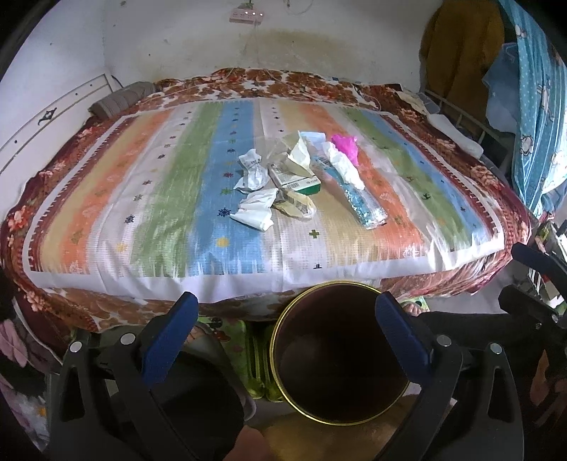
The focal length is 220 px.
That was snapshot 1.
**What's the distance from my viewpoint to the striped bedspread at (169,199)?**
It's roughly 38.0 centimetres from the lens.

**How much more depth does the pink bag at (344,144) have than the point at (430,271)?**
Depth difference is 6.8 centimetres.

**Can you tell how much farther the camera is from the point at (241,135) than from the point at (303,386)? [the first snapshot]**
13.4 centimetres more distance.

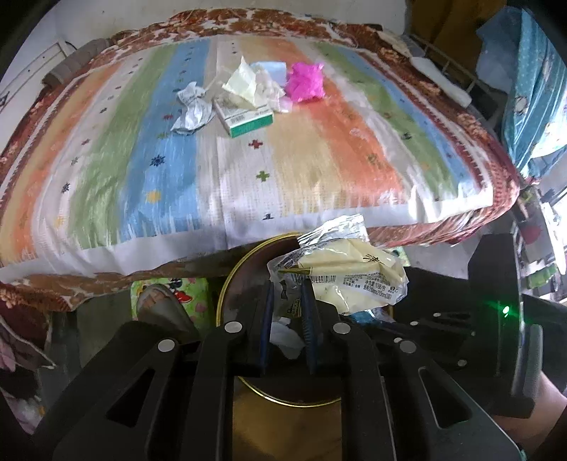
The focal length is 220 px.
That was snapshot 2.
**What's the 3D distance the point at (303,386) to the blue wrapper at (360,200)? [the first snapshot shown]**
approx 44.9 centimetres

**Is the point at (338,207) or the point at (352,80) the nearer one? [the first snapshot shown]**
The closer one is the point at (338,207).

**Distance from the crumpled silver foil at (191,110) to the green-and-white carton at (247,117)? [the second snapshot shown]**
Best guess: 9.6 centimetres.

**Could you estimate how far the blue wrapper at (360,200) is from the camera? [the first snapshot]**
I'd estimate 37.4 centimetres.

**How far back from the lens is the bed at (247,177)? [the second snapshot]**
Maybe 26.7 centimetres.

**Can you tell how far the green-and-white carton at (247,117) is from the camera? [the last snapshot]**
Approximately 28.4 centimetres.

